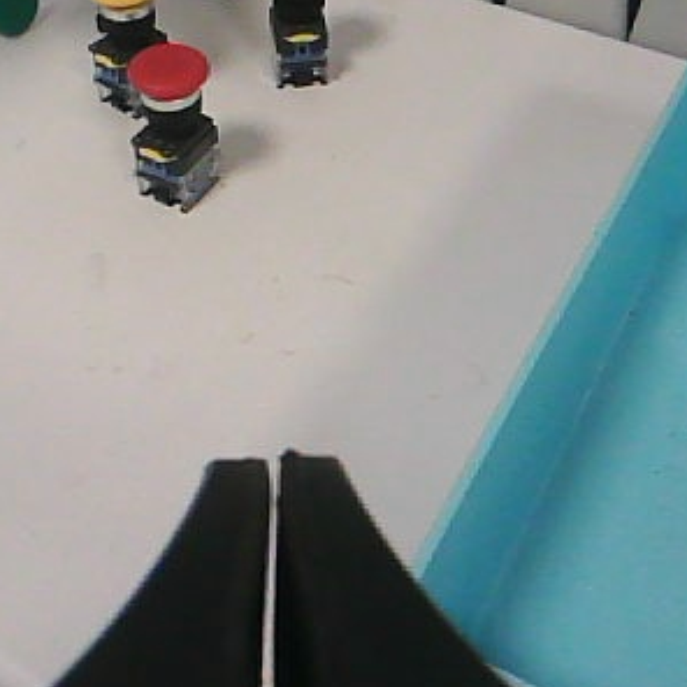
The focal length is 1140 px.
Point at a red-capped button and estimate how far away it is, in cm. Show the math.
Location: (170, 70)
Opposite edges: (128, 71), (207, 71)
Size in pixels = 207 − 128 = 79 px
Physical size ≈ 3.7 cm
Depth = focal length × physical size / size in pixels = 1140 × 3.7 / 79 = 53.4 cm
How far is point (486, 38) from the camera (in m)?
0.685
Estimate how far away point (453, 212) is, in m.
0.579
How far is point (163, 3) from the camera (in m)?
0.716
